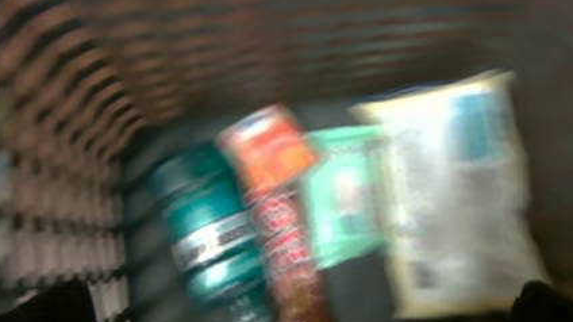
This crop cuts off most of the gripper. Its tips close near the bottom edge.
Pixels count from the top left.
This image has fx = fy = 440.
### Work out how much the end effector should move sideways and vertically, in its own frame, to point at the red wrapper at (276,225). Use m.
0.022 meters to the left, 0.166 meters down.

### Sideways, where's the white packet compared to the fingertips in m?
0.139 meters to the right.

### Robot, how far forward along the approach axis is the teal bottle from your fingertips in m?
Approx. 0.234 meters.

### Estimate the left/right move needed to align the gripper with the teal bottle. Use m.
0.083 meters to the left.

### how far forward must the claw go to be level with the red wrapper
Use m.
Approx. 0.260 meters.

